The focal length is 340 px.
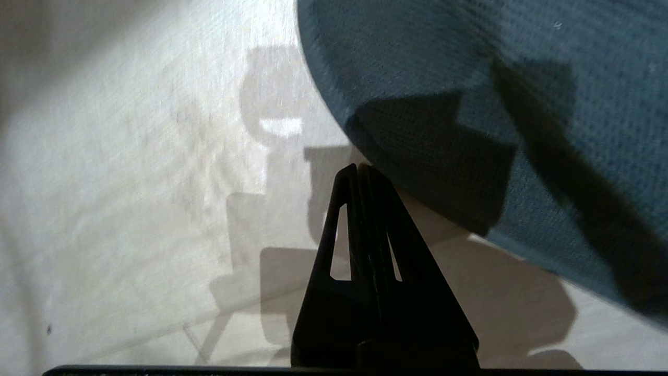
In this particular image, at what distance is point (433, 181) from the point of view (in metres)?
0.11

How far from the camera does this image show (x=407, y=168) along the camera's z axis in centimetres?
11.4
